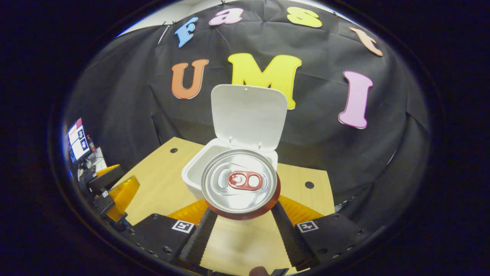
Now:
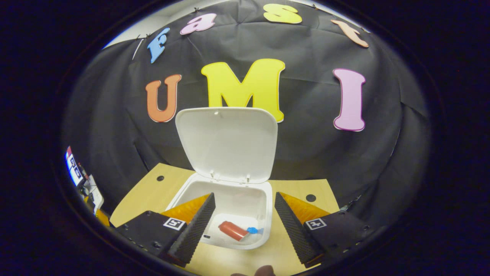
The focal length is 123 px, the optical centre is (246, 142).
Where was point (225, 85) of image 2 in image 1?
[248, 73]
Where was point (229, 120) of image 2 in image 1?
[253, 97]
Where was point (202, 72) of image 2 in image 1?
[228, 59]
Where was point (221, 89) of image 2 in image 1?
[244, 75]
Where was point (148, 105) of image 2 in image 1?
[173, 83]
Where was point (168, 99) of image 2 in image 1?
[194, 79]
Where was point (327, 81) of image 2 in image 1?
[337, 80]
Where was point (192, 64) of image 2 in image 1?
[219, 52]
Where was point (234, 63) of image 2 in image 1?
[258, 56]
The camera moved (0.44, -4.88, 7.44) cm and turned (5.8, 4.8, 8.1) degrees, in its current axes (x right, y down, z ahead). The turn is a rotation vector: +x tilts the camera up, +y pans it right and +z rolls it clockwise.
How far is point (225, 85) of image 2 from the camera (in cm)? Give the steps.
Same point in image 1: (248, 73)
Lens distortion: too large to triangulate
Depth by eye ~ 45.3 cm
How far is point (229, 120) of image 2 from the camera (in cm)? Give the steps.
Same point in image 1: (253, 97)
Lens distortion: too large to triangulate
Depth by eye ~ 19.4 cm
